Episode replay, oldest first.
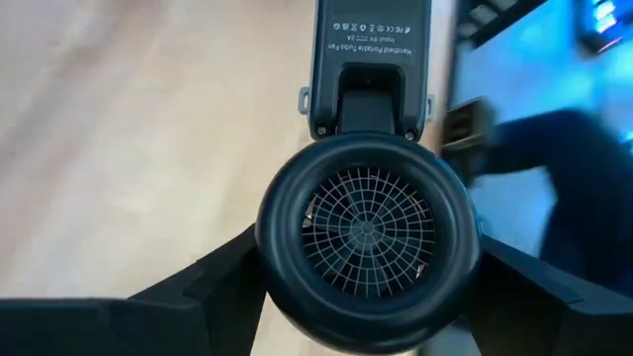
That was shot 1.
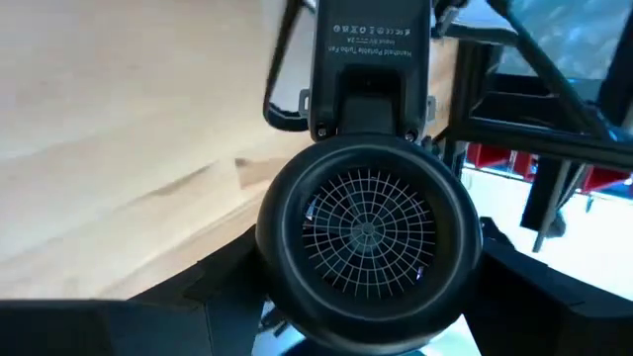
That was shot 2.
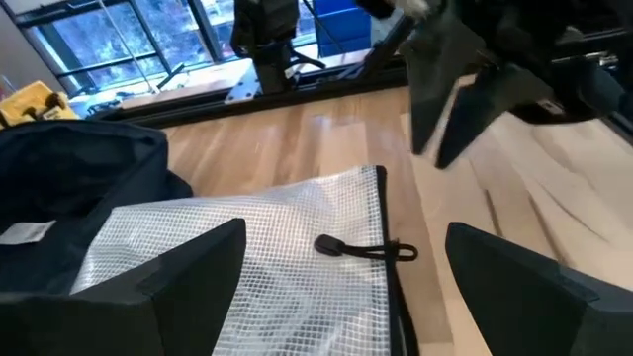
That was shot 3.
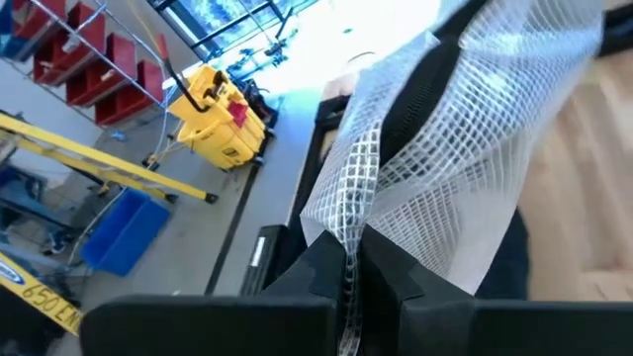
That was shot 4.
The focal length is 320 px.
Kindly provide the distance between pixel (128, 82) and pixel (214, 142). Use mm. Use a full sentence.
Going straight from pixel (128, 82) to pixel (214, 142) covers 2061 mm.

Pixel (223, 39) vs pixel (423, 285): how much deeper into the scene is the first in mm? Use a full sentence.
How much farther pixel (223, 39) is than pixel (423, 285) from the camera: 3738 mm.

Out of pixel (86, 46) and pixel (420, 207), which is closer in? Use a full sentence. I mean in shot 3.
From the camera's viewpoint, the closer of pixel (86, 46) and pixel (420, 207) is pixel (420, 207).

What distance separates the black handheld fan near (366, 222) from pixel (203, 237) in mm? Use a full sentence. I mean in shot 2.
Pixel (203, 237) lies at a distance from the black handheld fan near (366, 222) of about 192 mm.

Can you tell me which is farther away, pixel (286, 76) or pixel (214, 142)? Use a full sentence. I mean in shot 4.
Looking at pixel (286, 76) and pixel (214, 142), the one further back is pixel (286, 76).

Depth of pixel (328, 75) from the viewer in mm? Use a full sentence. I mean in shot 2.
Pixel (328, 75) lies at roughly 106 mm from the camera.

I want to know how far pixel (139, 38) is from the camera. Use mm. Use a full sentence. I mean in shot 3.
Pixel (139, 38) lies at roughly 3210 mm from the camera.

